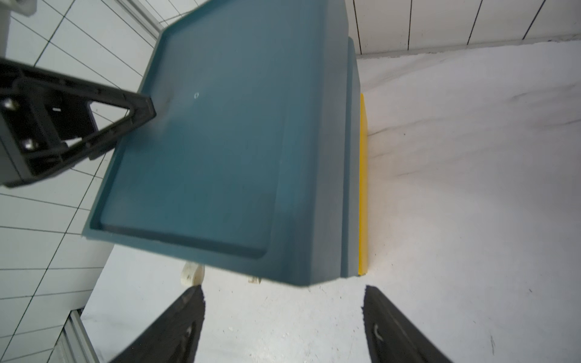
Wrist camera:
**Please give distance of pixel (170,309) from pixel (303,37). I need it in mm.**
134 millimetres

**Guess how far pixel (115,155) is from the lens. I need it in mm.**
169 millimetres

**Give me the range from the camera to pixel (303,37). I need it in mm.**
112 millimetres

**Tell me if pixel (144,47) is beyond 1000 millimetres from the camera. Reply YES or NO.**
NO

